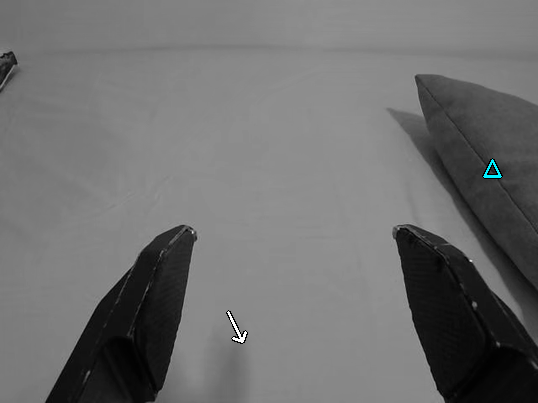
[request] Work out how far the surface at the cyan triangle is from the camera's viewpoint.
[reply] 42.6 centimeters
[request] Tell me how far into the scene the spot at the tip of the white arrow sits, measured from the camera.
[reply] 32.9 centimeters
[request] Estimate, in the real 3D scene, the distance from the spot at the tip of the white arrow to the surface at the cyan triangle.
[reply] 36.6 centimeters
